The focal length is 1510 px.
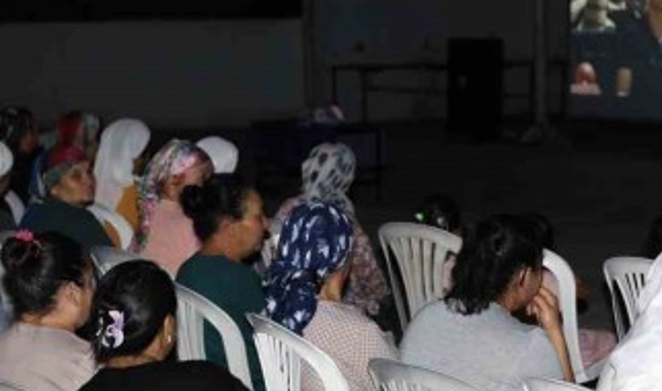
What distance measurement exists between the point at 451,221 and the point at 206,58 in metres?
16.3

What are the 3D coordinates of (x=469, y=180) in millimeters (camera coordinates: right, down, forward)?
(1271, -141, 13830)

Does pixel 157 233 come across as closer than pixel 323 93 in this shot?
Yes

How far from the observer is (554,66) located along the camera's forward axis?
69.4ft

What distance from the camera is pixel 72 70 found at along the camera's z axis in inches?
820

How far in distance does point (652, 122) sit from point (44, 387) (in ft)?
39.6

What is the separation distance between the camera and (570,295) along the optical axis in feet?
15.1

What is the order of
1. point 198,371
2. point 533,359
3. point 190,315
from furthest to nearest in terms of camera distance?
point 190,315 → point 533,359 → point 198,371

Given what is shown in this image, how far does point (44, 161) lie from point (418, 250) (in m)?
2.17

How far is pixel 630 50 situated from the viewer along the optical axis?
14990mm

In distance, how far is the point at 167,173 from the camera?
17.8ft

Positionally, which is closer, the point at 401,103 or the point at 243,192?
the point at 243,192

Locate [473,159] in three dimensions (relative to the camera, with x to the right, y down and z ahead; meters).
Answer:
(1.47, -0.37, 15.53)

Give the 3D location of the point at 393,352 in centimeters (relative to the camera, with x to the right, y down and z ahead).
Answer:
(16, 40, 382)

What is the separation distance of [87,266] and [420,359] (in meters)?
0.83

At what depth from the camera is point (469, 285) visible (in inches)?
139

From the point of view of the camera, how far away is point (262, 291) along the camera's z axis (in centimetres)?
433

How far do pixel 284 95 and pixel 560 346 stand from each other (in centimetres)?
1808

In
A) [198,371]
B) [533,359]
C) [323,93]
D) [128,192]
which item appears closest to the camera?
[198,371]

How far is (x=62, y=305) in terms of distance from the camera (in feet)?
11.8

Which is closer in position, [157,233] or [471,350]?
[471,350]

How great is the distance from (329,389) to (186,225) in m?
1.83

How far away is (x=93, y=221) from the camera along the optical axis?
5566mm
